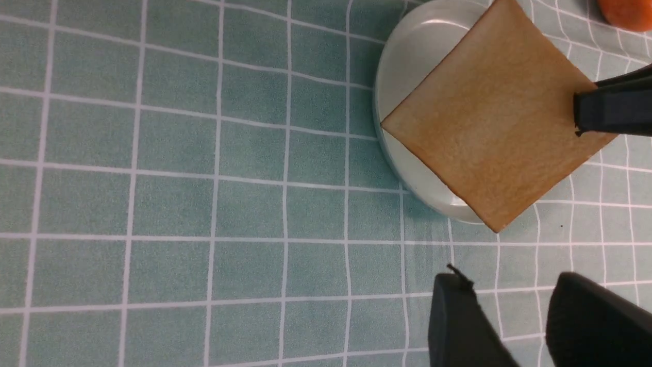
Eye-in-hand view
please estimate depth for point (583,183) 50.0 centimeters
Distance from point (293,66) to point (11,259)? 21.6 centimeters
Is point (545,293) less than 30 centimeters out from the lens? no
